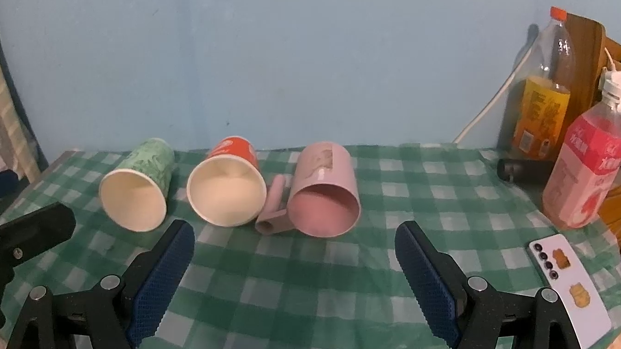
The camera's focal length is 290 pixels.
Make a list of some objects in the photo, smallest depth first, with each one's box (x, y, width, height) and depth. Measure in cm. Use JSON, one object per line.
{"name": "pink mug", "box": [255, 142, 106, 96], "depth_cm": 31.8}
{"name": "green paper cup", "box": [99, 138, 75, 94], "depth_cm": 33.1}
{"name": "red paper cup", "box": [187, 136, 79, 91], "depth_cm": 34.5}

